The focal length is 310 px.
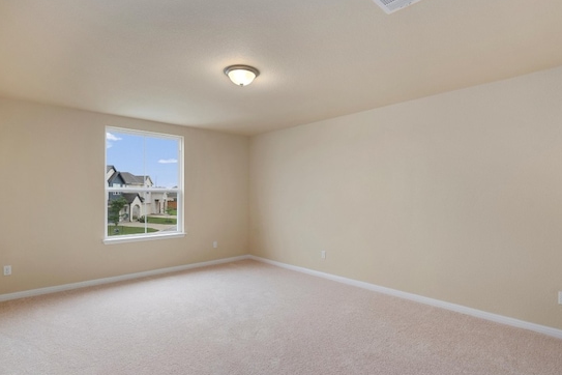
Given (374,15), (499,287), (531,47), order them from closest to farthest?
(374,15) → (531,47) → (499,287)

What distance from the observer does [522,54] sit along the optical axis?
2587mm

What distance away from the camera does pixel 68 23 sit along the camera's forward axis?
218 centimetres

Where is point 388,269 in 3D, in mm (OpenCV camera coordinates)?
(1408, 1077, 4030)

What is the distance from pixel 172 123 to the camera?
5155mm

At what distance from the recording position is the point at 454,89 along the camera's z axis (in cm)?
346

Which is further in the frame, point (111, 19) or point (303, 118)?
point (303, 118)

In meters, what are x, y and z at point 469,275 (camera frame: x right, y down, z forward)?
(2.05, 0.95, 3.34)

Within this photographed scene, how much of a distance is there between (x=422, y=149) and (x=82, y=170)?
4.49 m

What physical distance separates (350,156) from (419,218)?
1302mm

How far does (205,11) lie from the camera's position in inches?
79.8

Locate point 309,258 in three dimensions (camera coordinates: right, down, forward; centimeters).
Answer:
(48, 116, 504)

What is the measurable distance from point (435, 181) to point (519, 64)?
4.50ft

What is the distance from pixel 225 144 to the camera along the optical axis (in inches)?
232

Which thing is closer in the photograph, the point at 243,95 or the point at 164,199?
the point at 243,95

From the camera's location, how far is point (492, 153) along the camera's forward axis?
3208mm

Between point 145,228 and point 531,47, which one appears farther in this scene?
point 145,228

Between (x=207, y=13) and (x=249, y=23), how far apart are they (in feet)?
0.93

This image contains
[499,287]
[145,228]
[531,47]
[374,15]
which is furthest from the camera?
[145,228]

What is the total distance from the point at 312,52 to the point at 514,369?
9.44 feet

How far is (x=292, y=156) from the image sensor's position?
5364 millimetres

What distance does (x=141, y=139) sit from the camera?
4.99 meters

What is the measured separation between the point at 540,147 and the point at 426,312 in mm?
1999
